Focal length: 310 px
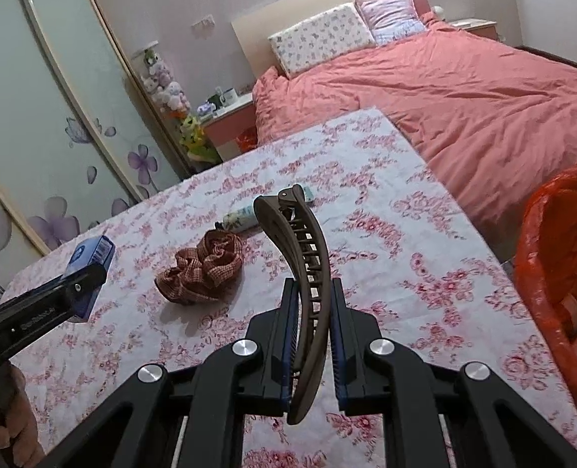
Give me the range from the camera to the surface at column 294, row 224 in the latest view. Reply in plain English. 0.131 m, roughly.
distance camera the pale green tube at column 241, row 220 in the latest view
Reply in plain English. Somewhere near 0.334 m.
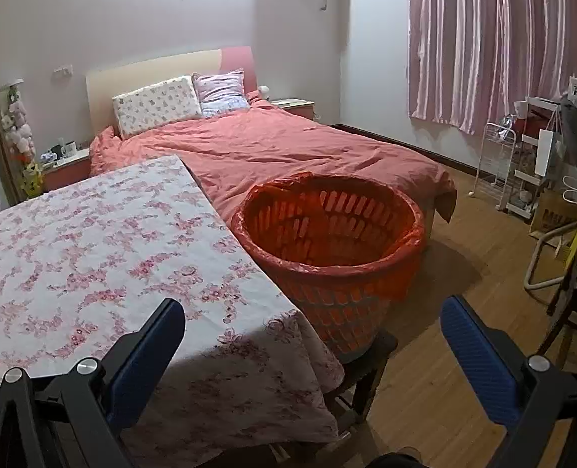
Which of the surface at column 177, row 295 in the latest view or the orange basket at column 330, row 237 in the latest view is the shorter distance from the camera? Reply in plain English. The surface at column 177, row 295 in the latest view is in front.
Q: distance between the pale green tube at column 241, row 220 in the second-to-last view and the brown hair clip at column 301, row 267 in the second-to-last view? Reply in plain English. Close to 0.233 m.
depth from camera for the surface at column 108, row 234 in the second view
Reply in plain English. Roughly 0.401 m.
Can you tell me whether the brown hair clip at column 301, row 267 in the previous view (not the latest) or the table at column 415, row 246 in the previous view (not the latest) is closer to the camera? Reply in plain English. Going with the brown hair clip.
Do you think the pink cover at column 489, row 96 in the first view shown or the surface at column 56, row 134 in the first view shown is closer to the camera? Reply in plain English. I'd say the pink cover at column 489, row 96 in the first view shown.
